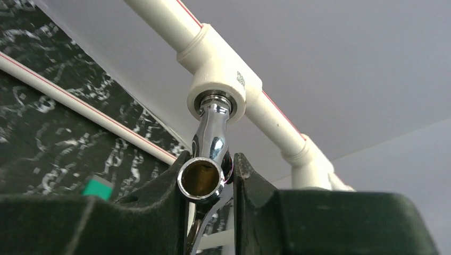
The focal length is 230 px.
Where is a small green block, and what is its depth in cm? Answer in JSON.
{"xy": [99, 187], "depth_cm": 42.0}
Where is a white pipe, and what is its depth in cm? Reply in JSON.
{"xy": [166, 15], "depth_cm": 14.3}
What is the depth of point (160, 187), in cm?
8.7
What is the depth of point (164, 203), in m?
0.070
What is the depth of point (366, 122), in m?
0.574
